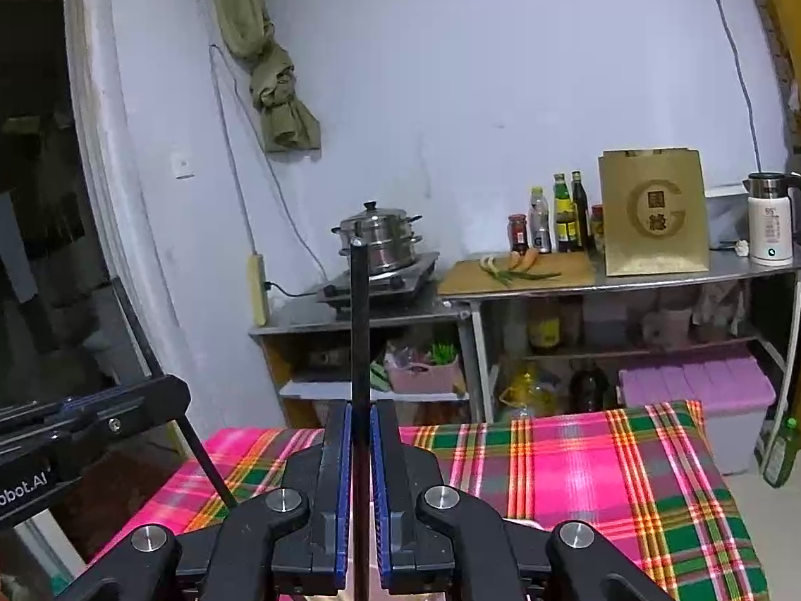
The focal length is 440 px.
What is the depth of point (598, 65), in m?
1.140
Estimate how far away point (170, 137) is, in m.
1.181
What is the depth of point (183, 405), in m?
0.170
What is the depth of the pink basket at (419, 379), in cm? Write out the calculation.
Real span ≈ 22.2 cm
Edge pixels: (390, 382), (461, 373)
Apparent span = √((461 - 390)² + (382 - 373)²) = 72 px
Depth = focal length × real span / apparent span = 440 × 22.2 / 72 = 135.7 cm
